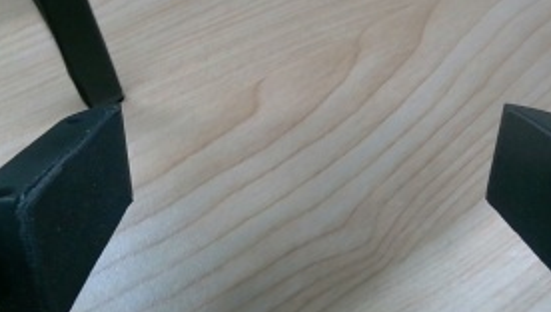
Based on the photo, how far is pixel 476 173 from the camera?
0.584ft

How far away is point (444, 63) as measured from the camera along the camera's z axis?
0.703 feet

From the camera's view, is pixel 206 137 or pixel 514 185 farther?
pixel 206 137

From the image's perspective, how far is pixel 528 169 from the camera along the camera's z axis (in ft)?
0.301

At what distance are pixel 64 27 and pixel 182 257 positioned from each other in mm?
91

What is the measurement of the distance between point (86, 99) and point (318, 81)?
104 mm

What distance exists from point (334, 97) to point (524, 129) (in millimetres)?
113

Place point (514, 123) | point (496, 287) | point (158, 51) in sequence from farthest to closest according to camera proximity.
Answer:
point (158, 51)
point (496, 287)
point (514, 123)

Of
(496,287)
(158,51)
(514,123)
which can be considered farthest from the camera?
(158,51)

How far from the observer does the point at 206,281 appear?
15.0 centimetres

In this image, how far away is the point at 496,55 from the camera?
219mm

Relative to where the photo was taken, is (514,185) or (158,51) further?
(158,51)

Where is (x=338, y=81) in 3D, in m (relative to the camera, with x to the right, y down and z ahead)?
(0.030, -0.036, 0.205)

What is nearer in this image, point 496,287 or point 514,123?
point 514,123

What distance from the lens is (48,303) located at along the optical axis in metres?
0.071

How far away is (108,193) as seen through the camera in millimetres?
93

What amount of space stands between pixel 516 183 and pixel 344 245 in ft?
0.243

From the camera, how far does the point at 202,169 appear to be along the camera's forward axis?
17.6cm

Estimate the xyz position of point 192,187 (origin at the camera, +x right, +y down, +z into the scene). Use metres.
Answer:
(-0.033, 0.012, 0.171)

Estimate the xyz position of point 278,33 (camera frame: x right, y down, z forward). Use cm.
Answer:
(0.2, -6.5, 22.5)

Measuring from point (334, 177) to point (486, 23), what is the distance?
137mm

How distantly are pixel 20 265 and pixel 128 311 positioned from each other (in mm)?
84

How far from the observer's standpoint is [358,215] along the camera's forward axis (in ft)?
0.545
